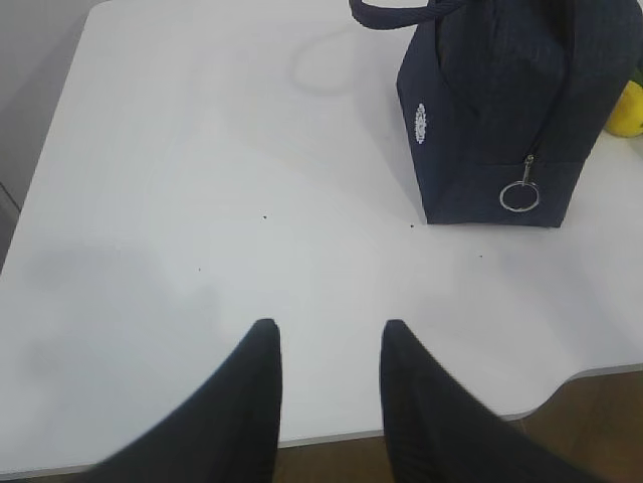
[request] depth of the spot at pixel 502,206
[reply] The camera is 415 millimetres from the spot at pixel 502,206.
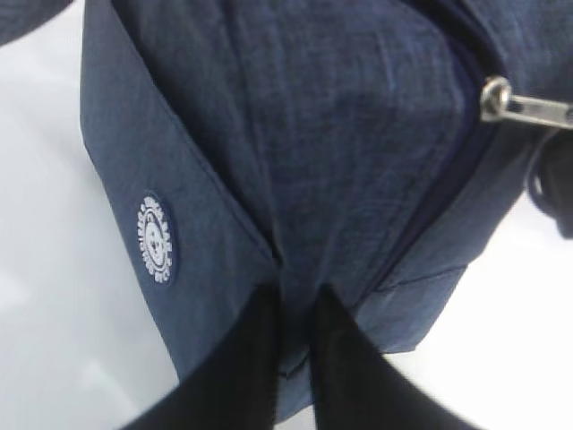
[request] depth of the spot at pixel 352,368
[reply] The camera is 78 millimetres from the spot at pixel 352,368.
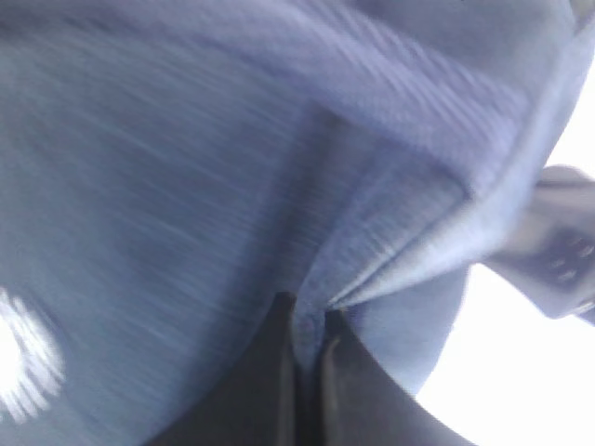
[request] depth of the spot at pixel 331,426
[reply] The camera is 66 millimetres from the spot at pixel 331,426.
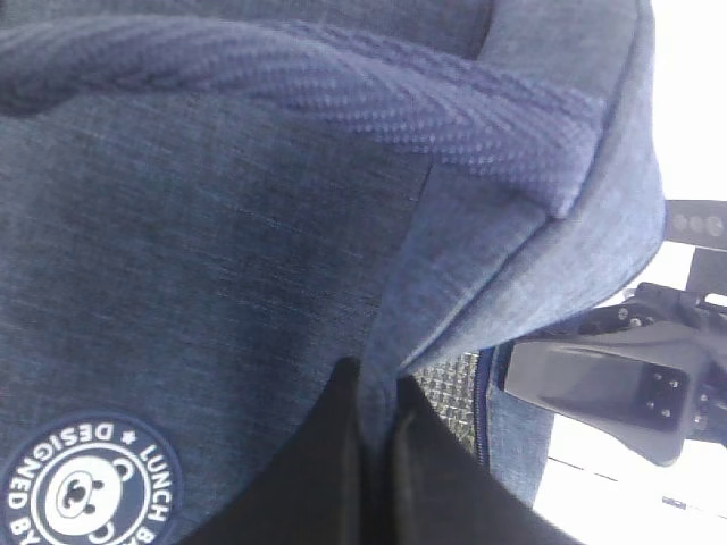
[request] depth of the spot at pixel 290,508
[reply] The camera is 68 millimetres from the spot at pixel 290,508.
